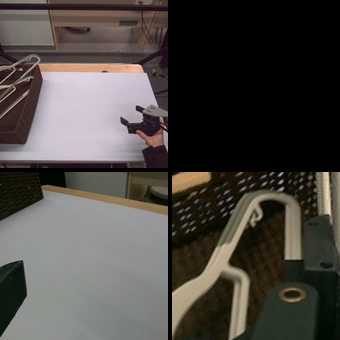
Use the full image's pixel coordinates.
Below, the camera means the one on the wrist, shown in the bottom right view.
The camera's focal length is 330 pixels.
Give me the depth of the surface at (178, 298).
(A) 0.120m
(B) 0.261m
(B) 0.261m
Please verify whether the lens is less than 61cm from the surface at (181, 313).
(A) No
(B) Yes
(B) Yes
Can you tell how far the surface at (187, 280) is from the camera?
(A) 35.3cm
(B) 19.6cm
(A) 35.3cm
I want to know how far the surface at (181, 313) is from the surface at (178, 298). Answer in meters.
0.012m.
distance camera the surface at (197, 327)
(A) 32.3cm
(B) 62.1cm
(A) 32.3cm
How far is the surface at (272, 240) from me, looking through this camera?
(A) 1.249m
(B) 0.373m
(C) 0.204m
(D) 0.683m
(B) 0.373m
